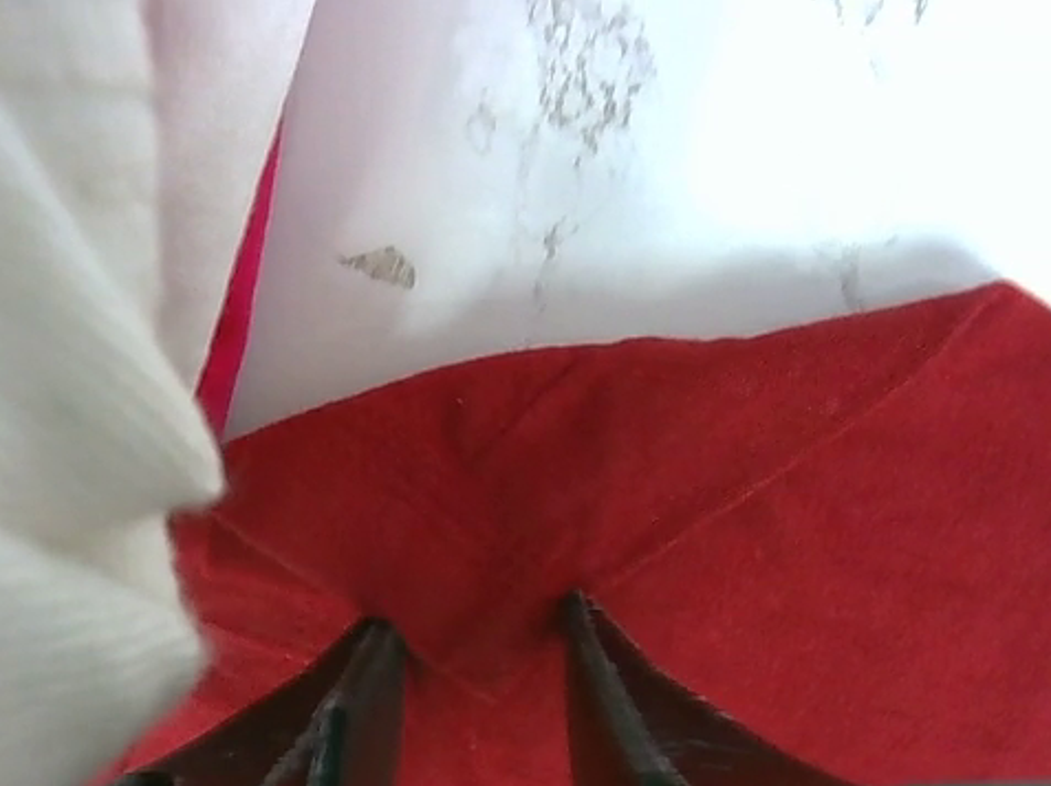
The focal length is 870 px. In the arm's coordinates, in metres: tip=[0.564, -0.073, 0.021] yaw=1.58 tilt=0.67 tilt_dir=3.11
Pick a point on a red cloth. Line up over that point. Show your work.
Red cloth: at (889, 533)
Going straight down, the gripper lands at: (477, 606)
Offset right in the image ~ 0.074 m
Offset up in the image ~ 0.013 m
Image right, in the arm's axes = (cos(yaw), sin(yaw)) = (cos(1.58), sin(1.58)) = (-0.009, 1.000)
Image up, in the arm's axes = (-sin(yaw), cos(yaw)) = (-1.000, -0.009)
Move = offset right * image right + offset up * image up = 0.074 * (-0.009, 1.000) + 0.013 * (-1.000, -0.009) = (-0.014, 0.074) m
Target = tip + move = (0.564, -0.073) + (-0.014, 0.074) = (0.550, 0.001) m
Length of the move = sqrt((-0.014)**2 + 0.074**2) = 0.075 m
Lined up before the move (within 0.02 m)? 0.075 >= 0.02, so no
